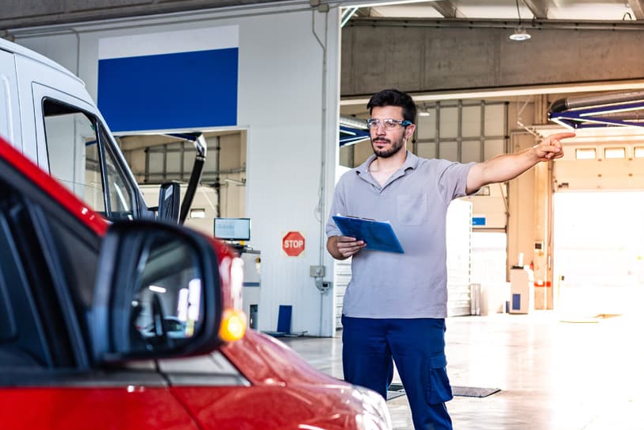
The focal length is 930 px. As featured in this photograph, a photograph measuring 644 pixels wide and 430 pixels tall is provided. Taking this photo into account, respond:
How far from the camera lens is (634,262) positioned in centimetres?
3854

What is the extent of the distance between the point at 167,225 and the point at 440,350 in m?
2.69

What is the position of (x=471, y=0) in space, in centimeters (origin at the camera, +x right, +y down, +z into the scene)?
(289, -415, 1823)

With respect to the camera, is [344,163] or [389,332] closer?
[389,332]

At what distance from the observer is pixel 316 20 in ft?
44.1

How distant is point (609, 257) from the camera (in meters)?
38.6

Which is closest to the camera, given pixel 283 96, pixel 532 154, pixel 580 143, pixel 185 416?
pixel 185 416

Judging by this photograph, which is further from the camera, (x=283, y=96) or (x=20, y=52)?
(x=283, y=96)

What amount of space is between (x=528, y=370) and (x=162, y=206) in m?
6.38

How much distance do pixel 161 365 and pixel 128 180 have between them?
3090 millimetres

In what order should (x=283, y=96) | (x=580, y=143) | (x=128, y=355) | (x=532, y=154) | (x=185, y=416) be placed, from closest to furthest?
(x=128, y=355) → (x=185, y=416) → (x=532, y=154) → (x=283, y=96) → (x=580, y=143)

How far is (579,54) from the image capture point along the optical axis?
1829cm

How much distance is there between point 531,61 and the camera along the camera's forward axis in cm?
1868

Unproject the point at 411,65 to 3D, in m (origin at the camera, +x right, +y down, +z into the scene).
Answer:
(1.84, -3.09, 19.42)

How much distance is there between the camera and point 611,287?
3769 cm

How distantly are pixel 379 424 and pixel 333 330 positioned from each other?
11378 mm

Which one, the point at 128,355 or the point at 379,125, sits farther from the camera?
the point at 379,125

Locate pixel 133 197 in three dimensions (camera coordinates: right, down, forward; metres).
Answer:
(-0.87, -0.08, 4.25)

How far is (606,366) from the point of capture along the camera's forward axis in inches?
397

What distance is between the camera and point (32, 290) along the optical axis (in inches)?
44.2

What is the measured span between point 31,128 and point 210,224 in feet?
79.7

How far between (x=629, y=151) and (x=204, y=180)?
39.3 ft

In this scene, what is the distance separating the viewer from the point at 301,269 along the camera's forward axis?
43.9 feet
